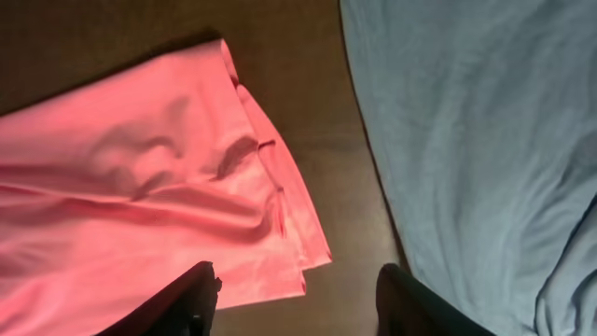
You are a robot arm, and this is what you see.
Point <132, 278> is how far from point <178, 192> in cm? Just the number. 10.8
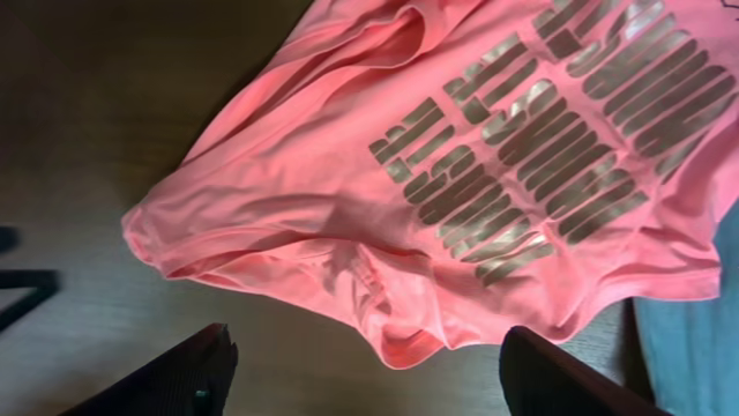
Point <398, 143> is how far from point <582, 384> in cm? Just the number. 25.5
